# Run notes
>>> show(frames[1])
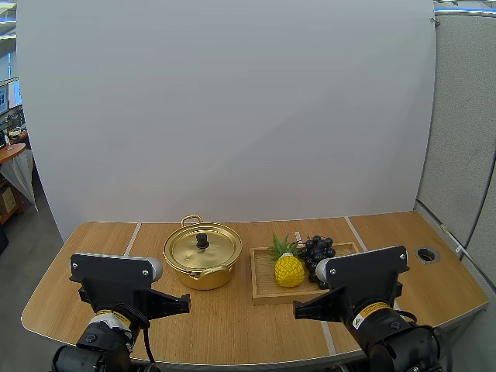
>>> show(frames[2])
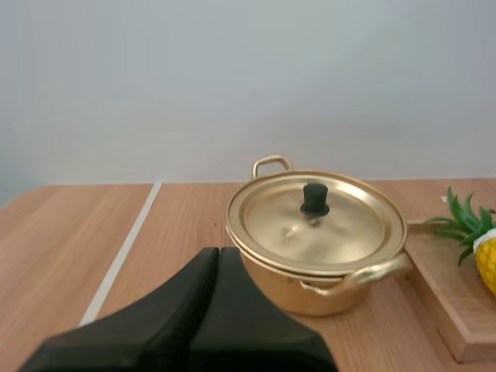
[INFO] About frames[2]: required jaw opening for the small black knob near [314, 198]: 2.0 centimetres
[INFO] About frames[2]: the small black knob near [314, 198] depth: 27.5 centimetres
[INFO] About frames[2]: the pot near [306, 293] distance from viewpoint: 24.6 centimetres
